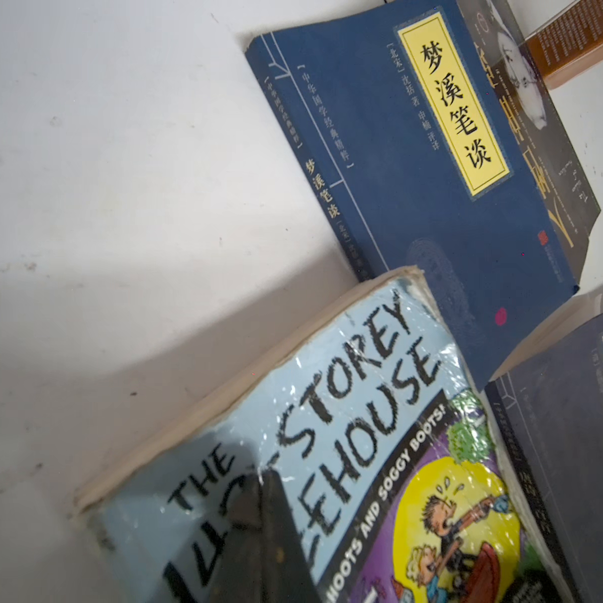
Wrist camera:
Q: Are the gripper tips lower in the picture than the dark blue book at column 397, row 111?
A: Yes.
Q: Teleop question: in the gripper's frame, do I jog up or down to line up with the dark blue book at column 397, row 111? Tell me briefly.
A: Go up.
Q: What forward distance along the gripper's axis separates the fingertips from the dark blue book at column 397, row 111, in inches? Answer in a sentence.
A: Counting only the direction the gripper points, the dark blue book at column 397, row 111 is ahead of the jaw tips by 5.2in.
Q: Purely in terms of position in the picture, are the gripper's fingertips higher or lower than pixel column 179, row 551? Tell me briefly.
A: The gripper's fingertips are higher in the picture.
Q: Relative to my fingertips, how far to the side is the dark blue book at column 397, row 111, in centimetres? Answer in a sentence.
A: The arm's lateral step to align the jaws with the dark blue book at column 397, row 111 is 7.2cm right.
